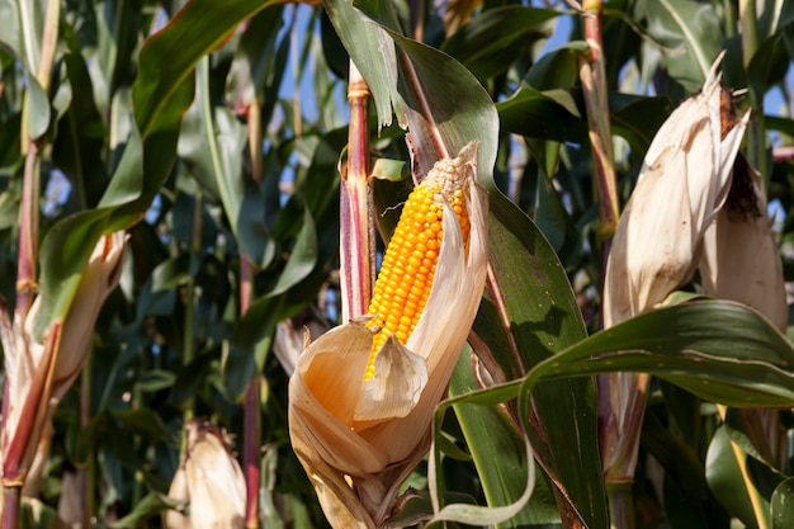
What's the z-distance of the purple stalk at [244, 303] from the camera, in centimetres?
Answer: That's 144.2 centimetres.
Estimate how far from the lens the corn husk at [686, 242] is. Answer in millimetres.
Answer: It's 1020 millimetres away.
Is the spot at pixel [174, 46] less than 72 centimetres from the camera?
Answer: No.
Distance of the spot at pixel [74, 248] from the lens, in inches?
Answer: That's 48.9 inches.
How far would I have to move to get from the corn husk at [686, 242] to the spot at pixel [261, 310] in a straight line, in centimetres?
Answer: About 45.7 centimetres apart.
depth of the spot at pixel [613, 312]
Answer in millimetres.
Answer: It's about 1037 millimetres away.
